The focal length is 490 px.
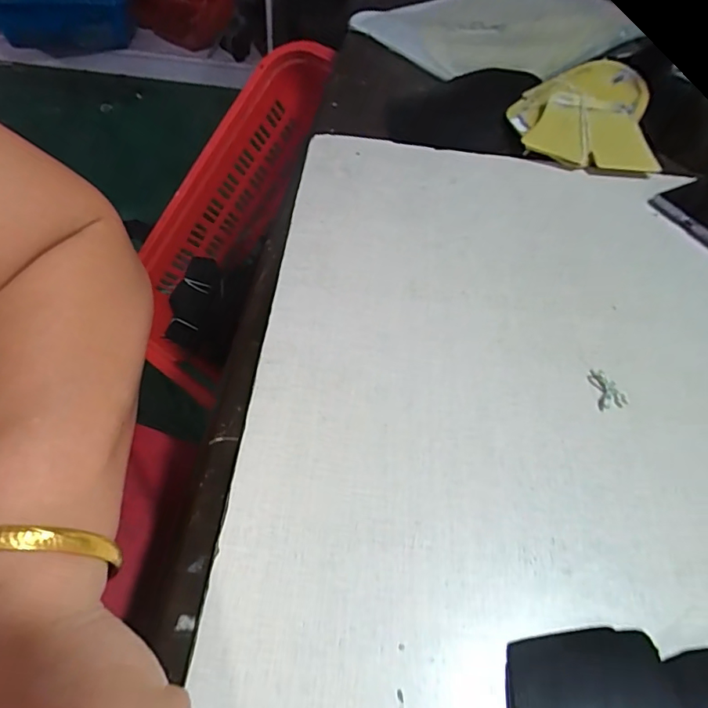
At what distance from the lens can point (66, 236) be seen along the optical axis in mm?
237

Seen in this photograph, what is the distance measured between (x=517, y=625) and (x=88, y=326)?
236mm

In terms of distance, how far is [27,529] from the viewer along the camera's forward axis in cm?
15.7

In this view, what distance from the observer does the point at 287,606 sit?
8.59 inches

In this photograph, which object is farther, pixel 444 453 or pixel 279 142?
pixel 279 142

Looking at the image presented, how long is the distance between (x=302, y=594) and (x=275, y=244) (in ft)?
0.788

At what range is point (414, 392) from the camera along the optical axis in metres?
0.289

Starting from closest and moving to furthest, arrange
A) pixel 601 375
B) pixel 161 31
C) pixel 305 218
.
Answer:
1. pixel 601 375
2. pixel 305 218
3. pixel 161 31

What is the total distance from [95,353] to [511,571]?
0.714 ft

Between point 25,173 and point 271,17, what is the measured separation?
1.668 metres

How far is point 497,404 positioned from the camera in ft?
0.944

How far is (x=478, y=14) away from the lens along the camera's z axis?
22.24 inches

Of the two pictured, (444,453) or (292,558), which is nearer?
(292,558)

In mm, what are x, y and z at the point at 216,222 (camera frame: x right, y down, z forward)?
(-247, -237, 873)

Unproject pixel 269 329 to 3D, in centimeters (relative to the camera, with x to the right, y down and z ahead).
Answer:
(-5.3, -1.6, 30.8)

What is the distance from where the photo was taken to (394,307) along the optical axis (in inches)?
12.87

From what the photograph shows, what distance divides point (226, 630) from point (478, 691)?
0.110m

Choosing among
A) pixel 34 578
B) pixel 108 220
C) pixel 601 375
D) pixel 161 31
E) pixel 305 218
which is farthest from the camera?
pixel 161 31

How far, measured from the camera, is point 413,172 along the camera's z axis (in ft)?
1.356

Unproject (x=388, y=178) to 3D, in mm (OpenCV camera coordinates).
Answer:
(29, -147, 407)

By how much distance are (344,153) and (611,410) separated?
29.4cm

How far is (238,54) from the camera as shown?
1674 millimetres
